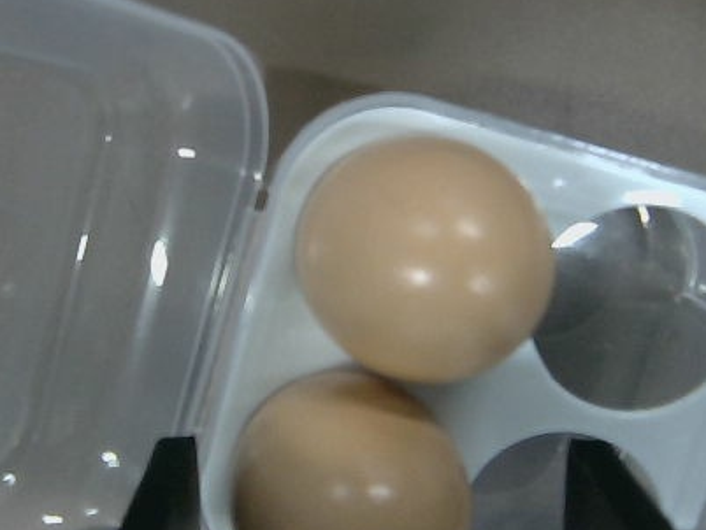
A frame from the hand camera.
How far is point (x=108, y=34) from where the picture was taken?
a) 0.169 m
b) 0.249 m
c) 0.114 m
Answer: a
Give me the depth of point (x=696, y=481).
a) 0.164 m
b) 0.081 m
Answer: a
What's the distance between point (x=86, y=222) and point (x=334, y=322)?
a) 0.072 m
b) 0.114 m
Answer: a
